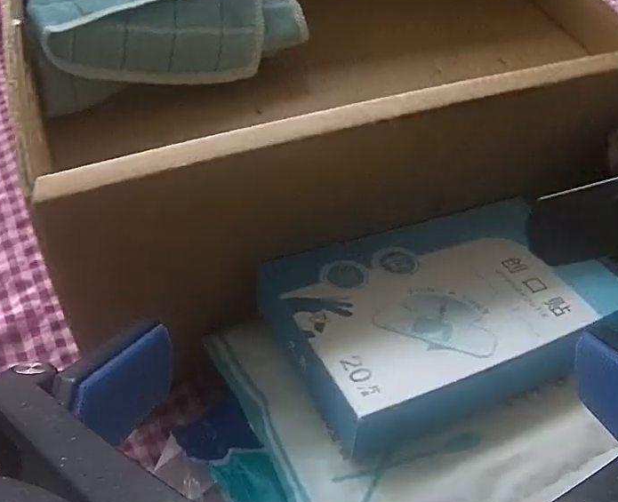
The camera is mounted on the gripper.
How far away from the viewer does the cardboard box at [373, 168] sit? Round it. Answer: 20 cm
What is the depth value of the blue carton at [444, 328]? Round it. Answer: 18 cm
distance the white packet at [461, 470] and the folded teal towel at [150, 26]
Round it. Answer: 26 cm
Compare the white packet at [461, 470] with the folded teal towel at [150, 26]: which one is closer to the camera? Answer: The white packet
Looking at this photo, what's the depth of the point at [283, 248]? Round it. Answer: 21 cm
